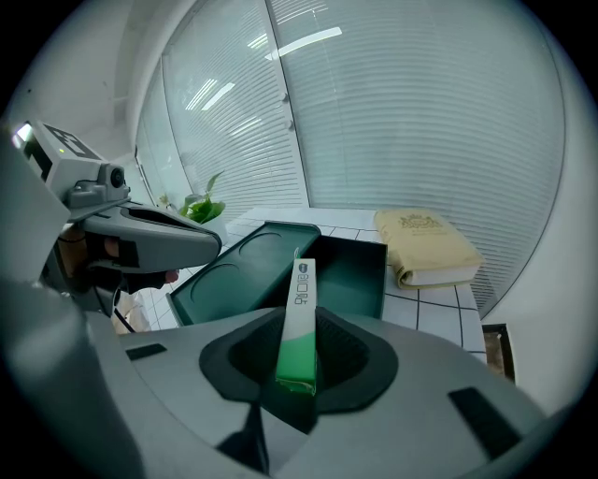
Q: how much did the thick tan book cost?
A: can't tell from the photo
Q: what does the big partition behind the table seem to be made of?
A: it looks like glass panels with blinds.
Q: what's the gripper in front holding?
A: it's holding a slim white and green box.
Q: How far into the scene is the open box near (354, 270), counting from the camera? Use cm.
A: approximately 23.9 cm
